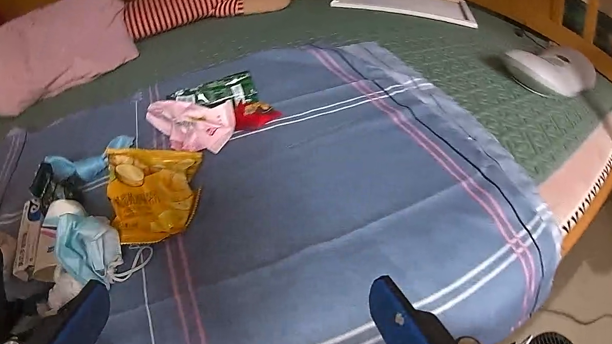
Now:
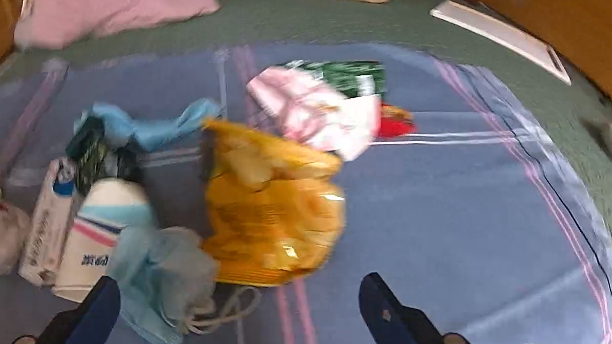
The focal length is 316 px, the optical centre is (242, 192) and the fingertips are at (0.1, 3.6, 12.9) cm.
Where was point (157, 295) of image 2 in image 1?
[84, 253]
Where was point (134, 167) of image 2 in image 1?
[76, 191]
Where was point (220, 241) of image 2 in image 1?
[121, 219]
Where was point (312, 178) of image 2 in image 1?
[171, 169]
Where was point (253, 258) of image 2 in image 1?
[143, 226]
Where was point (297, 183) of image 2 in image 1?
[158, 174]
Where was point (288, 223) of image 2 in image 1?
[161, 201]
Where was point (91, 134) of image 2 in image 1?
[44, 175]
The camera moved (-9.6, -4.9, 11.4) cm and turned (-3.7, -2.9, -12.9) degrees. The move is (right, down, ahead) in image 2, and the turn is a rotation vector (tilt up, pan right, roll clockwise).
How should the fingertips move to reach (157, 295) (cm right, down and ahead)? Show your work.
Match in image 1: (84, 253)
Lens distortion: large, but it has little effect on this depth
Corrected for the turn = (84, 253) rotated by (3.7, 2.9, 12.9) degrees = (97, 197)
Parallax in y = 197 − 295 = -98 px
Pixels from centre = 197 − 192 = 5 px
Depth = (focal length × move down − pixels from centre × move ahead) ÷ parallax = (316 × (-4.9) − 5 × 11.4) ÷ (-98) = (-1548.4 − 57) ÷ (-98) = -1605.4 ÷ (-98) = 16.4 cm
Right of the camera ≈ -4.7 cm
Down from the camera ≈ 5.7 cm
From the fingertips = (right, down, depth) − fingertips = (-4.7, 5.7, 16.4) − (0.1, 3.6, 12.9) = (-4.8, 2.1, 3.5) cm
Between the fingers? no
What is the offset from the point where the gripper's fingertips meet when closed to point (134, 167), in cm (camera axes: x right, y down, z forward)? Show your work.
Match in image 1: (76, 191)
Lens distortion: too large to triangulate
Estimated depth ≈ 26.2 cm
Right of the camera ≈ -9.3 cm
Down from the camera ≈ -2.2 cm
From the fingertips = (right, down, depth) − fingertips = (-9.3, -2.2, 26.2) − (0.1, 3.6, 12.9) = (-9.4, -5.8, 13.3) cm
Between the fingers? no
